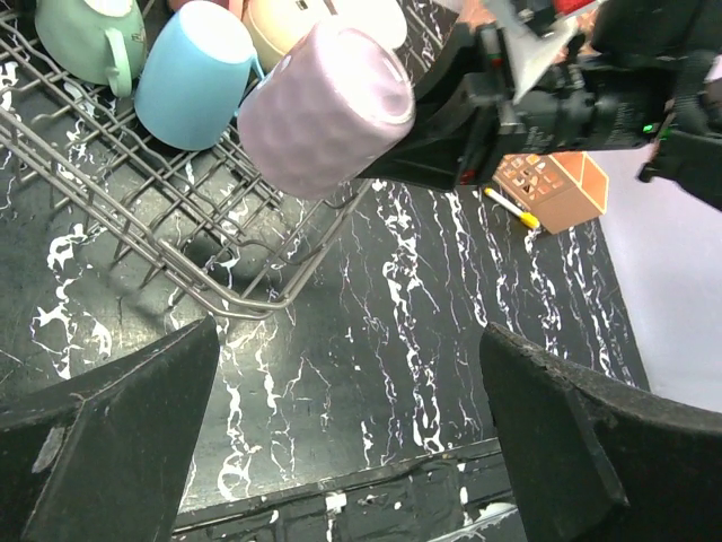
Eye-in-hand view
Q: Which direction, left or right, would the light blue cup located at (x=204, y=57) travel in this view if relocated farther from the gripper on the same side?
A: Left.
Q: Which side of the light blue cup located at (x=204, y=57) is the midpoint between the mug located at (x=334, y=106) and the light blue cup located at (x=204, y=57), right or left?
A: Right.
